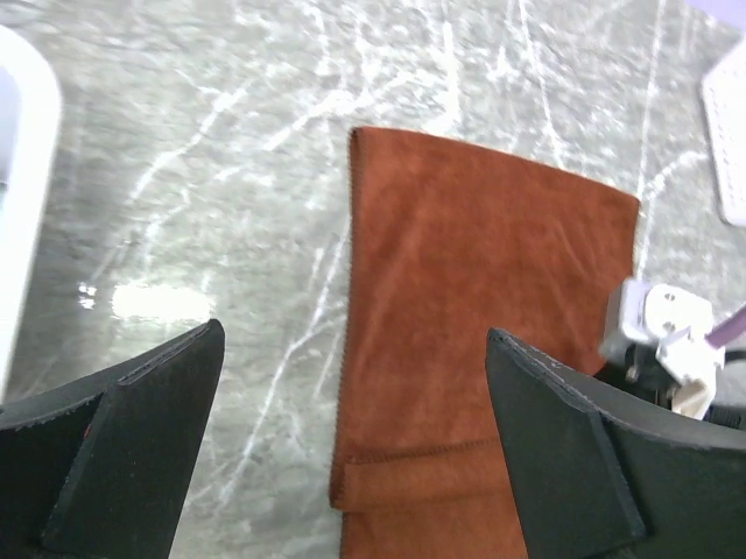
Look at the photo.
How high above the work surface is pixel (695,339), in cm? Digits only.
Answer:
17.9
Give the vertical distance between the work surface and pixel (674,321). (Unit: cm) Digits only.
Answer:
17.3
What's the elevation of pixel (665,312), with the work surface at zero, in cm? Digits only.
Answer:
17.0
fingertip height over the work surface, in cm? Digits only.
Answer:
18.0
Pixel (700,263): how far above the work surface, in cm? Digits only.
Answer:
0.0
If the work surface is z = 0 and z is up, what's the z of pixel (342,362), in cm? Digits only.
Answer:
0.0
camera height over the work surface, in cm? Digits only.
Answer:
32.1
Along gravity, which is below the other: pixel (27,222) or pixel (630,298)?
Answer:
pixel (27,222)
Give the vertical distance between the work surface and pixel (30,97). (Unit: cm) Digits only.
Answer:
10.5
